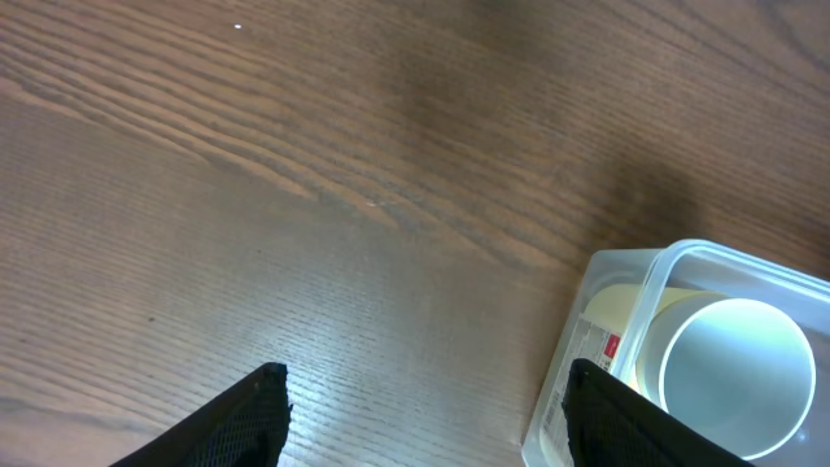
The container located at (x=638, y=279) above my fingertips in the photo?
yes
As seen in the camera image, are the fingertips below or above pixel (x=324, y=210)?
below
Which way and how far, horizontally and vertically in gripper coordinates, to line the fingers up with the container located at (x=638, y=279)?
right by 11.7 cm; down by 4.7 cm
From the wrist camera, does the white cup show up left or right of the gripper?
right
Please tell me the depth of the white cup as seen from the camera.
around 23.4 cm
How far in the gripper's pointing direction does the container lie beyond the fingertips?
around 11.8 cm
